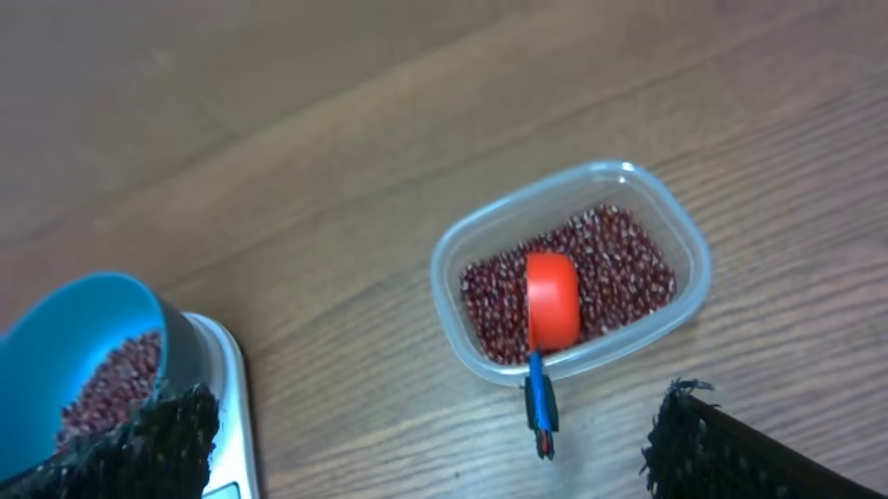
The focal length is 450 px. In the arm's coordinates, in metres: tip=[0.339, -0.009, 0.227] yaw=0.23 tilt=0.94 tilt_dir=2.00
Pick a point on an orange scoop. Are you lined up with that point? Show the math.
Orange scoop: pixel (552, 284)
Where the gripper would land, going straight down: (532, 460)
Offset right in the picture ≈ 0.027 m
Offset up in the picture ≈ 0.092 m
Picture right, in the arm's axes = (cos(yaw), sin(yaw)) = (cos(0.23), sin(0.23)) = (0.974, 0.228)
Picture up, in the arm's axes = (-sin(yaw), cos(yaw)) = (-0.228, 0.974)
Move = offset right * picture right + offset up * picture up = 0.027 * (0.974, 0.228) + 0.092 * (-0.228, 0.974) = (0.005, 0.096) m
Target = tip + move = (0.339, -0.009) + (0.005, 0.096) = (0.344, 0.087) m
Length of the move = sqrt(0.005^2 + 0.096^2) = 0.096 m
Lined up (within 0.02 m)? 0.096 >= 0.02, so no
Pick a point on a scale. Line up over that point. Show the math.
Scale: pixel (224, 365)
Where the gripper would land, going straight down: (532, 460)
Offset right in the picture ≈ -0.237 m
Offset up in the picture ≈ 0.069 m
Picture right, in the arm's axes = (cos(yaw), sin(yaw)) = (cos(0.23), sin(0.23)) = (0.974, 0.228)
Picture up, in the arm's axes = (-sin(yaw), cos(yaw)) = (-0.228, 0.974)
Move = offset right * picture right + offset up * picture up = -0.237 * (0.974, 0.228) + 0.069 * (-0.228, 0.974) = (-0.247, 0.013) m
Target = tip + move = (0.339, -0.009) + (-0.247, 0.013) = (0.092, 0.004) m
Length of the move = sqrt((-0.247)^2 + 0.013^2) = 0.247 m
Lined up already (within 0.02 m)? 0.247 >= 0.02, so no
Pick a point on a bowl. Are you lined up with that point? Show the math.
Bowl: pixel (608, 180)
Where the gripper would land, going straight down: (532, 460)
Offset right in the picture ≈ 0.070 m
Offset up in the picture ≈ 0.166 m
Picture right, in the arm's axes = (cos(yaw), sin(yaw)) = (cos(0.23), sin(0.23)) = (0.974, 0.228)
Picture up, in the arm's axes = (-sin(yaw), cos(yaw)) = (-0.228, 0.974)
Move = offset right * picture right + offset up * picture up = 0.070 * (0.974, 0.228) + 0.166 * (-0.228, 0.974) = (0.030, 0.178) m
Target = tip + move = (0.339, -0.009) + (0.030, 0.178) = (0.369, 0.169) m
Length of the move = sqrt(0.030^2 + 0.178^2) = 0.181 m
Lined up (within 0.02 m)? 0.181 >= 0.02, so no
